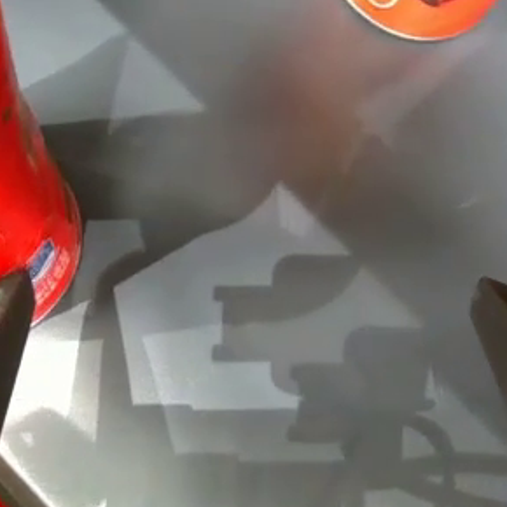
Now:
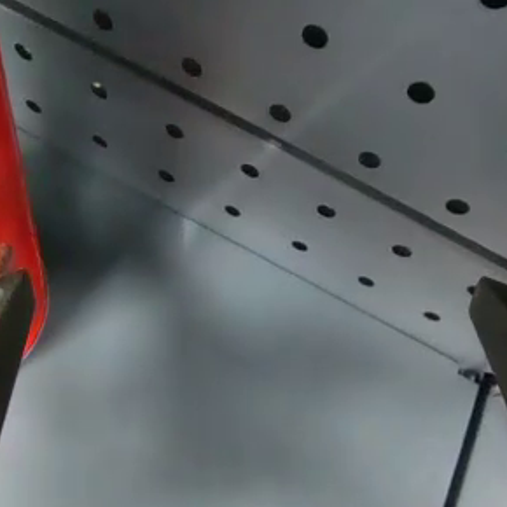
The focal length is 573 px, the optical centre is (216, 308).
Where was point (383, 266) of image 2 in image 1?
out of view
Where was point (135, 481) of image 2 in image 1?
[440, 113]
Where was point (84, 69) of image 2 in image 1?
out of view
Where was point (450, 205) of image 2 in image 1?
out of view
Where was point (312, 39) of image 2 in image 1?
out of view
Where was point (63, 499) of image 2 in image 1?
[381, 103]
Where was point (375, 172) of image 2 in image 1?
out of view
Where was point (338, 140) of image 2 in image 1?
out of view
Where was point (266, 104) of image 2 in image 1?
out of view
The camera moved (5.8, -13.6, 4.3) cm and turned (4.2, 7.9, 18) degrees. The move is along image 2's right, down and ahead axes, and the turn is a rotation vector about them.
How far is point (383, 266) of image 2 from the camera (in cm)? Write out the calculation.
Same point in image 1: out of view, so can't triangulate
Depth by eye ≈ 18.8 cm
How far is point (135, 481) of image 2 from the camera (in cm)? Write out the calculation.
Same point in image 1: (440, 113)
Lens distortion: small
Corrected for the turn = (440, 113) rotated by (-4.2, -7.9, -18) degrees = (290, 120)
Disparity in y = 120 - 481 = -361 px
Pixels from centre = 120 - 308 = -188 px
Depth = (focal length * move down - pixels from centre * move ahead) / disparity = (573 * (-13.6) - (-188) * 4.3) / (-361) = (-7792.8 - (-808.4)) / (-361) = -6984.4 / (-361) = 19.3 cm
